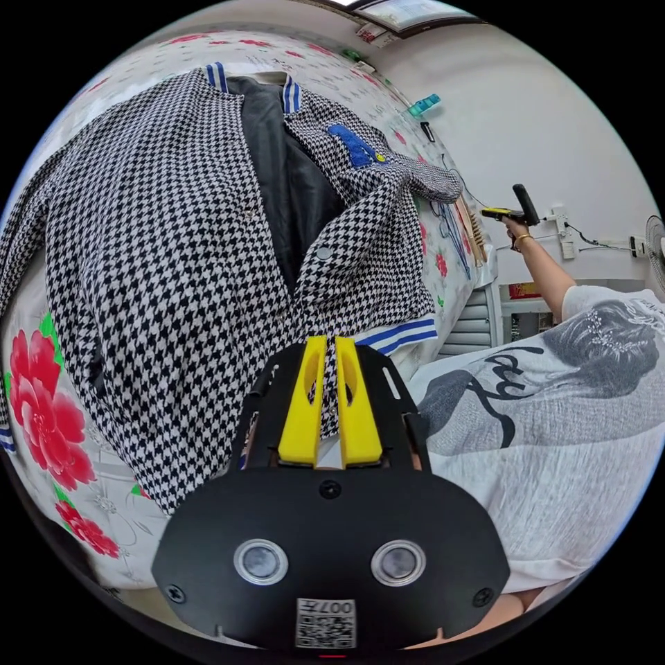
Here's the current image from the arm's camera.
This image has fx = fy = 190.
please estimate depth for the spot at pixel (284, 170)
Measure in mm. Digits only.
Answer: 224
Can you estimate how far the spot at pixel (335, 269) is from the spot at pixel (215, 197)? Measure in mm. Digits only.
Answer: 173
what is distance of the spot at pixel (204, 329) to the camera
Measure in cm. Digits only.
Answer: 15.1
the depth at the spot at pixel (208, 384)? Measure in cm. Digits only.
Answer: 16.0
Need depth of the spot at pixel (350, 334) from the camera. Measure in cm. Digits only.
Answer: 29.8
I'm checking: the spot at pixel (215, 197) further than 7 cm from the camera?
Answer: yes
